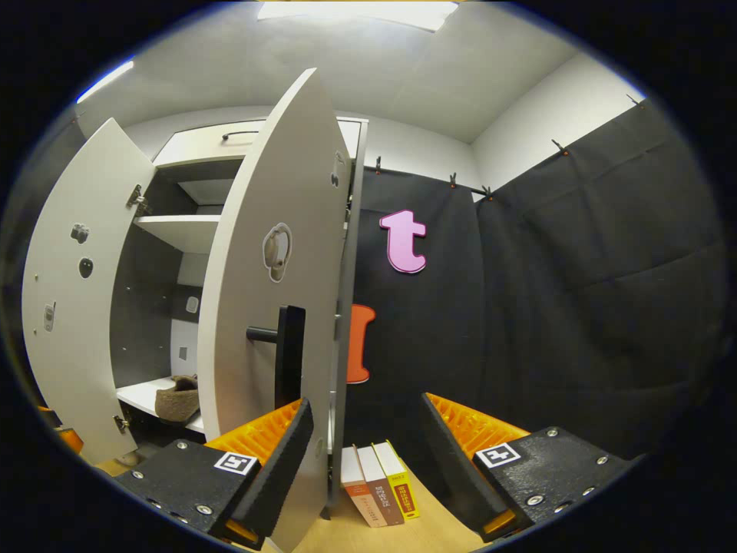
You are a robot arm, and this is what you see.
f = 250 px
Input: Pixel (480, 355) to pixel (554, 350), how far?
[1] 50.8 cm [2] 31.8 cm
Output: 2
Input: which is nearer, pixel (480, 355) or pixel (554, 350)
[1] pixel (554, 350) [2] pixel (480, 355)
Output: 1
Input: If I'm looking through this camera, how far away is pixel (518, 202)?
[1] 42.1 cm [2] 87.6 cm [3] 20.2 cm
Output: 2
Input: Checking: how far is pixel (381, 334) from my camera right now?
[1] 56.3 cm [2] 85.2 cm
Output: 2
Input: Identify the one closer to the camera: pixel (507, 324) or pixel (557, 283).
[1] pixel (557, 283) [2] pixel (507, 324)
Output: 1
Input: What distance separates pixel (557, 283) from pixel (518, 202)?
[1] 44.9 cm [2] 29.4 cm
Output: 1
